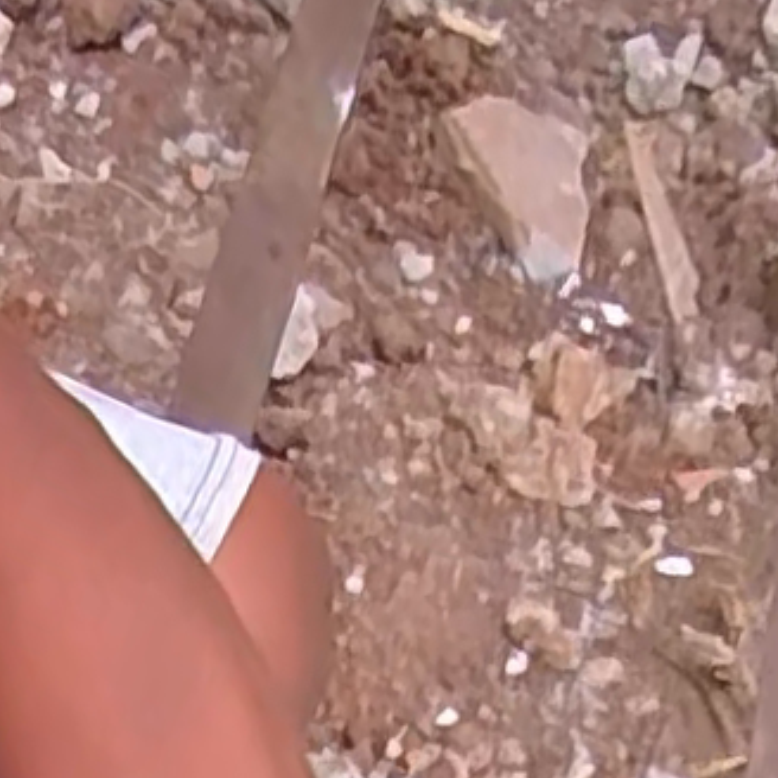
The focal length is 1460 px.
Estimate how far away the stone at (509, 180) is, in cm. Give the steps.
Edges: (472, 99), (575, 275)
Actual span ≈ 12.3 cm
Span in pixels = sqrt((575 - 472)^2 + (275 - 99)^2) = 204 px
Distance = focal length * actual span / span in pixels = 1460 * 12.3 / 204 = 88.0 cm
